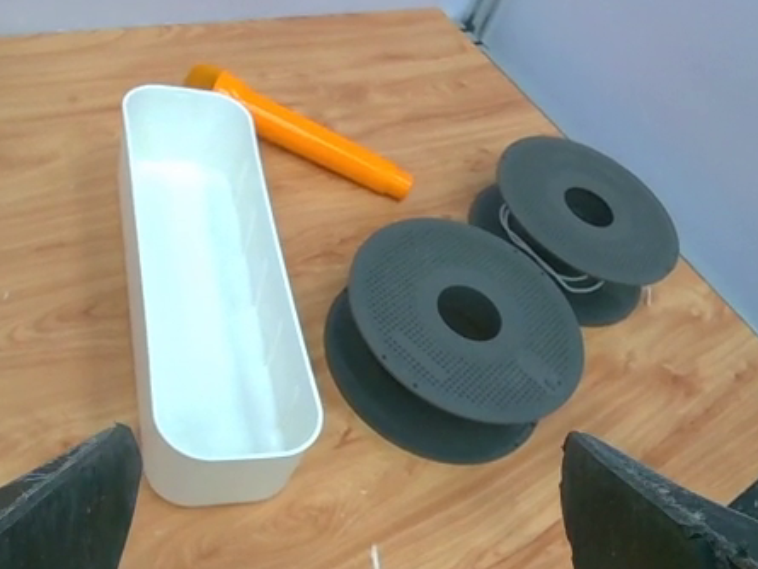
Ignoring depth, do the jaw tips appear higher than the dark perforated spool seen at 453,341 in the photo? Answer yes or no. No.
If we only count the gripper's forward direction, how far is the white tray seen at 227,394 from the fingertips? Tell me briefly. Roughly 23.6 cm ahead of the tips.
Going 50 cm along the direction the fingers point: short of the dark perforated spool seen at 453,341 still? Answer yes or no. No
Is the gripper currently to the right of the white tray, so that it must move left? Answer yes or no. Yes
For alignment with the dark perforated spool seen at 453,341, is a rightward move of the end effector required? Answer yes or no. Yes
